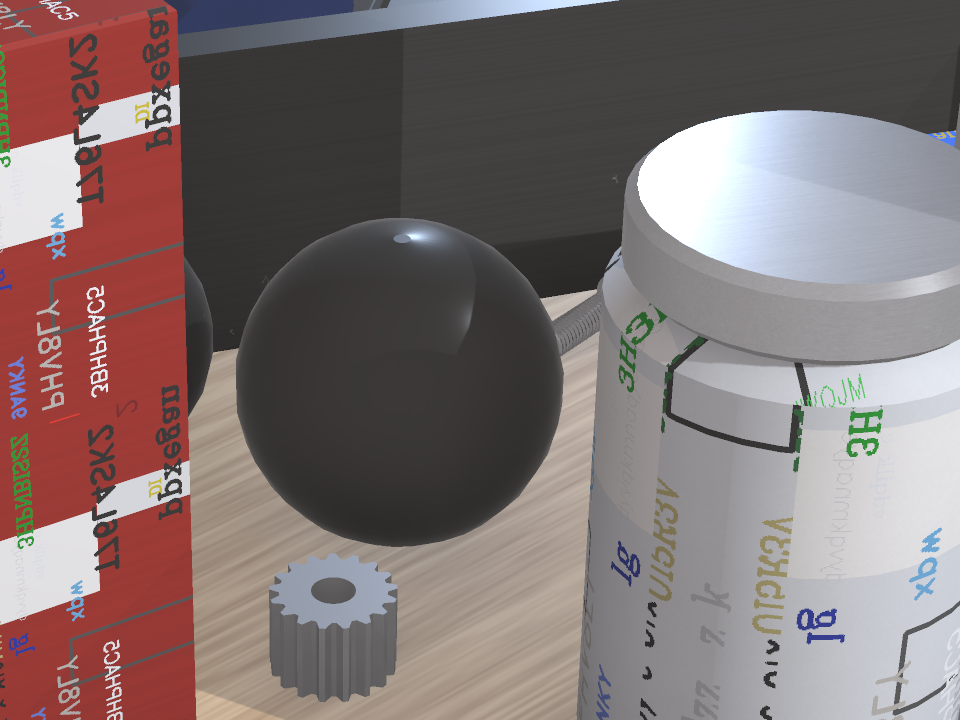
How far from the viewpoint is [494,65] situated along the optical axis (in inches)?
25.47

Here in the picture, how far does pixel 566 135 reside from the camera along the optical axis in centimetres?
66.3

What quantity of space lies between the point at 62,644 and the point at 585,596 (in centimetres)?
9.8

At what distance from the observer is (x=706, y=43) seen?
0.664m

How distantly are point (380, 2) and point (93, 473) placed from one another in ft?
1.169

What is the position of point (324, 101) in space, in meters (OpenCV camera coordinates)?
(-0.034, -0.057, 0.636)

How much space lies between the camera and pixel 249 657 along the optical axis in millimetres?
562

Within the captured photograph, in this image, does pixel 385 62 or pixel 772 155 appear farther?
pixel 385 62

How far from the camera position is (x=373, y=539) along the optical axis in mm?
577

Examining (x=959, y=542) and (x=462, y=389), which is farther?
(x=462, y=389)

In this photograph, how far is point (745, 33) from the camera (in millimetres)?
667

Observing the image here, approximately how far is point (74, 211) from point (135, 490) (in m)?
0.055

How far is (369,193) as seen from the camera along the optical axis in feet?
2.140

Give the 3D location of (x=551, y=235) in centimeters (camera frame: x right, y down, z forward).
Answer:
(1.7, -2.9, 67.6)

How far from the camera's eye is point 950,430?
1.547 feet

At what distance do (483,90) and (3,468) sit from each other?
221 millimetres

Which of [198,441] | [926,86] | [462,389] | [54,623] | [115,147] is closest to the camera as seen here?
[115,147]
